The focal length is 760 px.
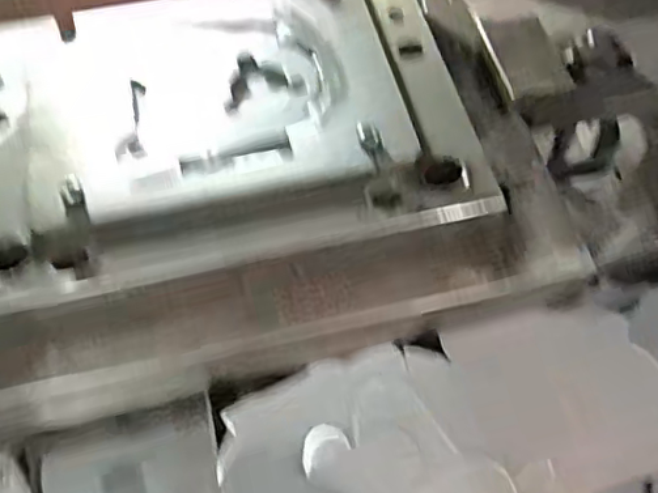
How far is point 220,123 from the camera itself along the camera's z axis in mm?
493

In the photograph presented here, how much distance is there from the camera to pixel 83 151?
47.2 centimetres

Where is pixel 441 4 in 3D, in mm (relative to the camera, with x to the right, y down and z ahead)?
(96, -206, 635)

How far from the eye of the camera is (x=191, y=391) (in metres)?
0.53

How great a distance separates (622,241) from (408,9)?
11.61 inches

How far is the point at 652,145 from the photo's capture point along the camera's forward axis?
0.64 metres

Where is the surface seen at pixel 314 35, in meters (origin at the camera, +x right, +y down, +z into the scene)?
(-0.010, -0.148, 0.530)

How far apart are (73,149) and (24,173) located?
0.03 m

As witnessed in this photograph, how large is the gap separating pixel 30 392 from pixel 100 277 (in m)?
0.10

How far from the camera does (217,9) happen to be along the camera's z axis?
0.55 meters

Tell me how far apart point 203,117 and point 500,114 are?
0.22 meters

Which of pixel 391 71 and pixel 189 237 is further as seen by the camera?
pixel 391 71

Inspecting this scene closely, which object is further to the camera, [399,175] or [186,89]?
[186,89]

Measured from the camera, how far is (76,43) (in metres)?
0.53

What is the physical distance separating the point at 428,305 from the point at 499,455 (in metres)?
0.11

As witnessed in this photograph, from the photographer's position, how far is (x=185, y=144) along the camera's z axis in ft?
1.57

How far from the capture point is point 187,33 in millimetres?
539

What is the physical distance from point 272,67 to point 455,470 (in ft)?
0.95

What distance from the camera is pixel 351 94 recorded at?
1.632ft

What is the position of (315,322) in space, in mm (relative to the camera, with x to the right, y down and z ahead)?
(-8, 48, 493)

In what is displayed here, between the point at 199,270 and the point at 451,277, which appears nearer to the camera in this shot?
the point at 199,270
